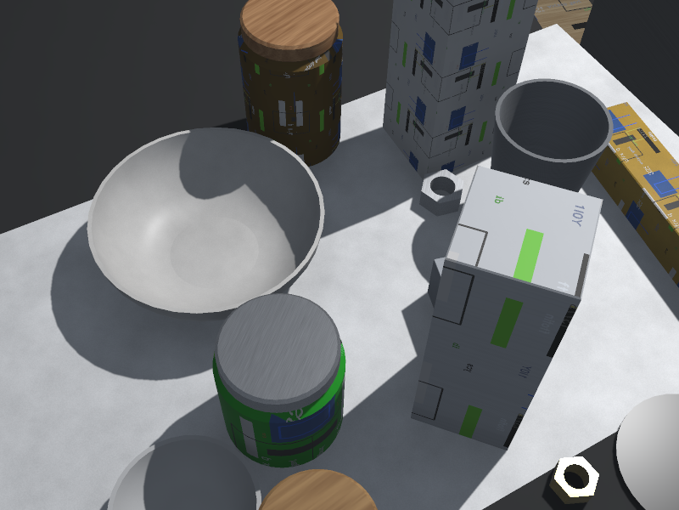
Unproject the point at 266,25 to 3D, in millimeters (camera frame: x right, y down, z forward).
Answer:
(-53, -167, 582)

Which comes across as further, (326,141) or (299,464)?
(326,141)

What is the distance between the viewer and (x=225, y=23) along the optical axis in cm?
78.5

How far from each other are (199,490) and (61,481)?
9.0 cm

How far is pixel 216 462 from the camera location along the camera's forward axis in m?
0.512

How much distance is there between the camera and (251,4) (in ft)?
1.953

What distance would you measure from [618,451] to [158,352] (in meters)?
0.324

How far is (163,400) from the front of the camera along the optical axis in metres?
0.551

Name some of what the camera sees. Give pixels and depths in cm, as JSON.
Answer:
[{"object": "jar", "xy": [280, 379], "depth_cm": 45.5}]

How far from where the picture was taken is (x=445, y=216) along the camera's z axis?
64.9cm

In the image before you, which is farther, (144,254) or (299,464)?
(144,254)

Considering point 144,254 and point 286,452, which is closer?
point 286,452

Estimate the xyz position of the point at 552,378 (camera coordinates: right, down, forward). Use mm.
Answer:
(151, 87, 566)

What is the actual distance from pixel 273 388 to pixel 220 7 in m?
0.481

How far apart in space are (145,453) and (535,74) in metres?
0.491

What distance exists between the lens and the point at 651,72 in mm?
1101

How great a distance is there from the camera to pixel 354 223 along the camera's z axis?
25.32 inches

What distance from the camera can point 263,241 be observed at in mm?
626
